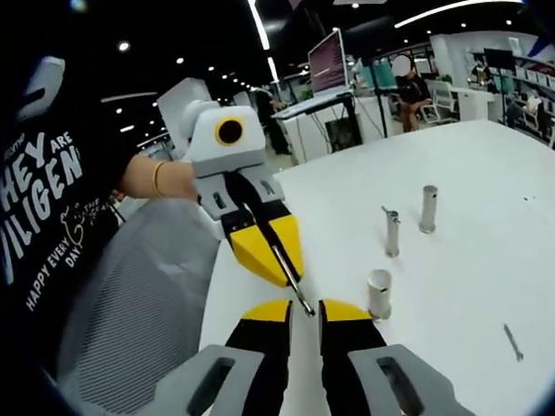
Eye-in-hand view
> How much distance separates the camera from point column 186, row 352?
0.192 m
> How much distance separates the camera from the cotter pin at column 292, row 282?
0.113 m
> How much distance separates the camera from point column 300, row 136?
1.941 m
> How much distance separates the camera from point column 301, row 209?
0.380 m
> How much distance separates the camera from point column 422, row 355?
0.097 m
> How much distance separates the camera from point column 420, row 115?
1.613 m
